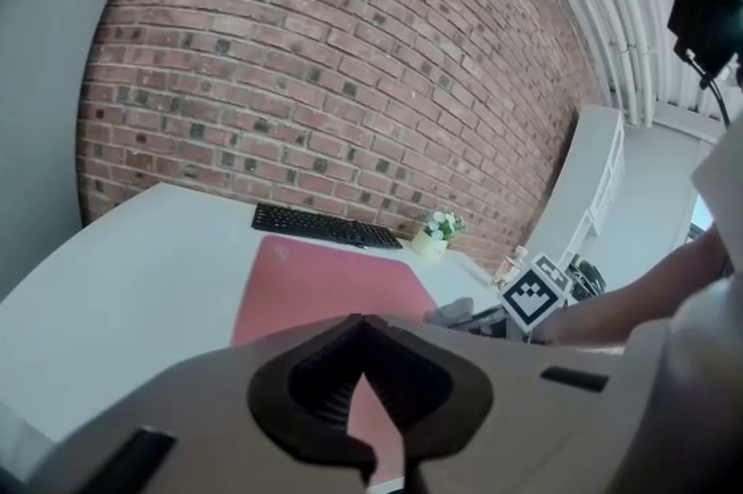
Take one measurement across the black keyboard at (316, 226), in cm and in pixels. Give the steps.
Real size ≈ 43.4 cm
Endpoints: (254, 215), (400, 242)
Apparent size = √((400 - 254)² + (242 - 215)²) = 148 px
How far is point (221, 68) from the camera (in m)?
0.374
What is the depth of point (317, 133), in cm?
53.2
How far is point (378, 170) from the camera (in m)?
0.640
